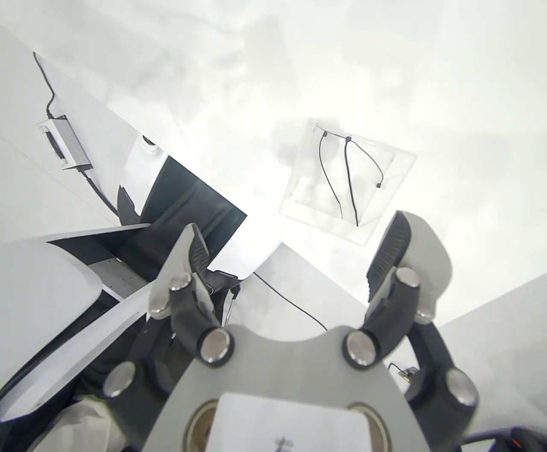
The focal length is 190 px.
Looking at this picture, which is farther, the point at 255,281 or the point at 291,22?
the point at 255,281

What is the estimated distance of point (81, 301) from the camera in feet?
0.979

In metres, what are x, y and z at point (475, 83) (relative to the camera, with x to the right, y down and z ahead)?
(0.155, -0.107, 0.159)

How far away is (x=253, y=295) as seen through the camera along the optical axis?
3.968ft

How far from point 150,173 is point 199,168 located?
52.1 centimetres

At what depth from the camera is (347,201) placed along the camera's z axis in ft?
0.708

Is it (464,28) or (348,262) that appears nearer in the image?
(464,28)

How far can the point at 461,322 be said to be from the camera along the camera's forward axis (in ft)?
3.204

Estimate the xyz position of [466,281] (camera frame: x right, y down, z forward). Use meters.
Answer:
(0.203, 0.080, 0.219)

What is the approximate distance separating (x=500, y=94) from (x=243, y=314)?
4.829ft

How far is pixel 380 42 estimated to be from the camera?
0.162 meters

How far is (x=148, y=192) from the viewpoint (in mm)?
646

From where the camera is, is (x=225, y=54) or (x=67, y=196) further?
(x=67, y=196)

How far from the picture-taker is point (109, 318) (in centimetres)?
35.1

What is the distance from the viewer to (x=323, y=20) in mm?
164

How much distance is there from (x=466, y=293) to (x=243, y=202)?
28.7cm

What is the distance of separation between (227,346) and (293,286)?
3.743 feet
